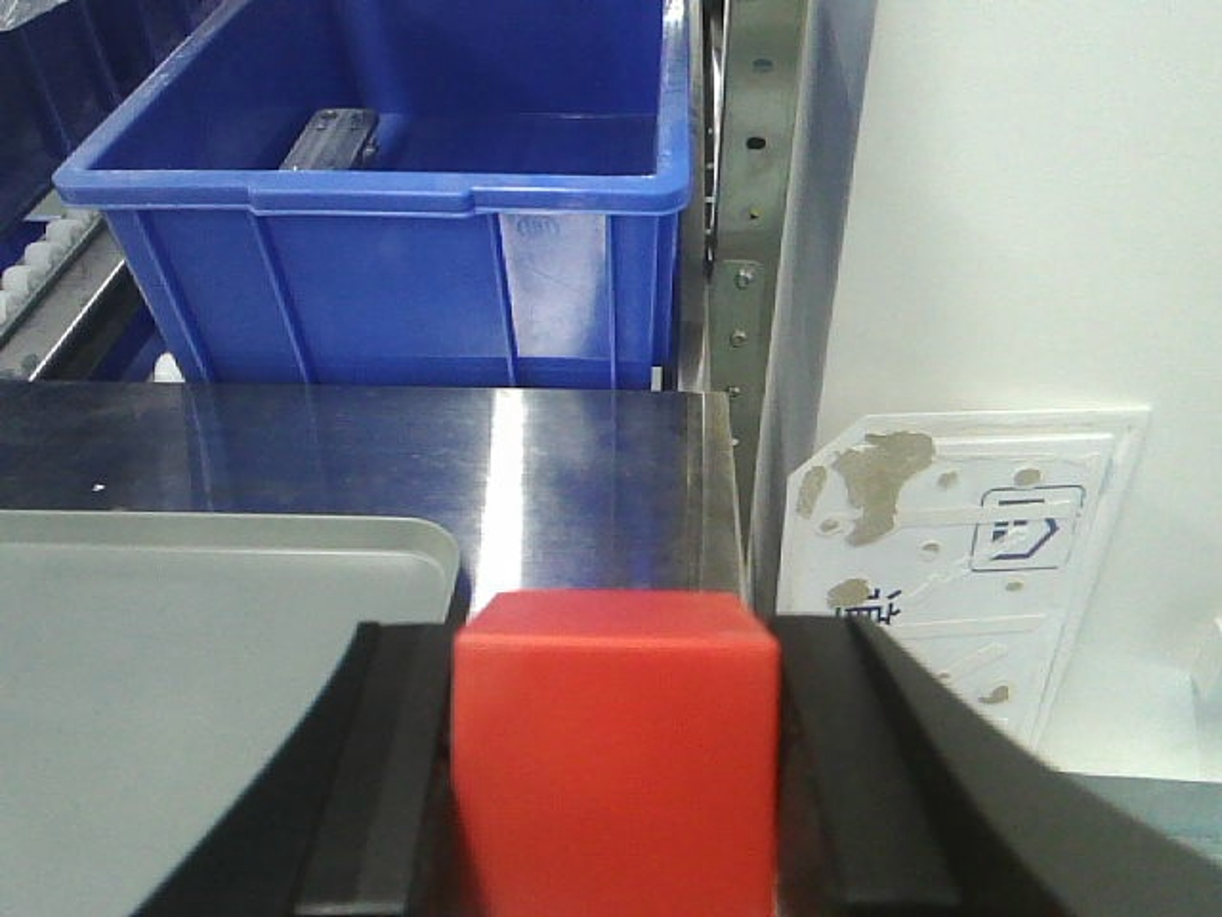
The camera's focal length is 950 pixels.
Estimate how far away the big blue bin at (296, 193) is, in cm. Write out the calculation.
Physical size ≈ 34.4 cm
Edges: (60, 193), (692, 193)
Size in pixels = 692 - 60 = 632 px
Depth = focal length * physical size / size in pixels = 950 * 34.4 / 632 = 51.7 cm
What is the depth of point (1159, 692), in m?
1.07
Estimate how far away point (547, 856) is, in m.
0.09
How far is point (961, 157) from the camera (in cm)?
72.1
